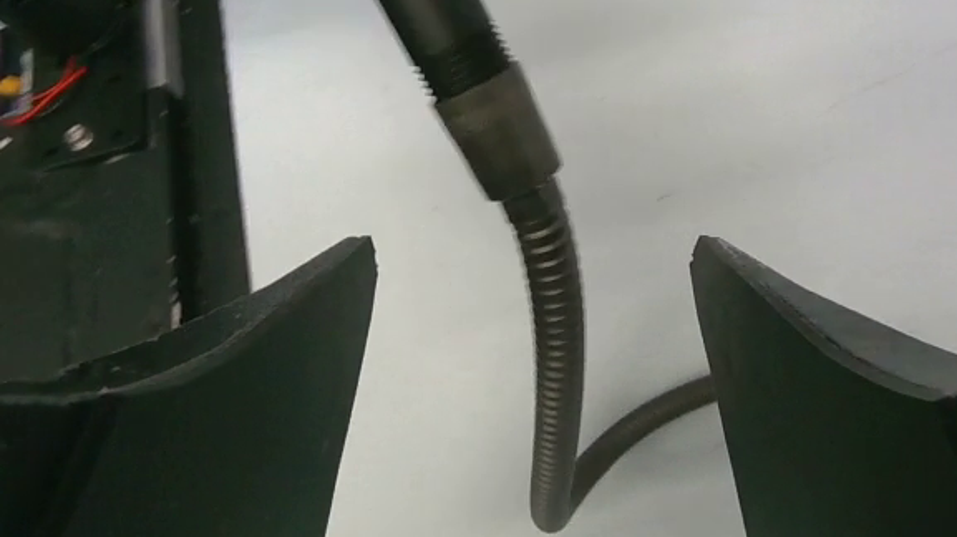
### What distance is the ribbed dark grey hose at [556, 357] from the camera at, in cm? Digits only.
17.3

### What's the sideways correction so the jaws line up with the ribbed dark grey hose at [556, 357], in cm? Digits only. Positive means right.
0.6

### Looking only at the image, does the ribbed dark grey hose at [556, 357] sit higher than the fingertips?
no

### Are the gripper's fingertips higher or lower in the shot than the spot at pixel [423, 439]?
higher

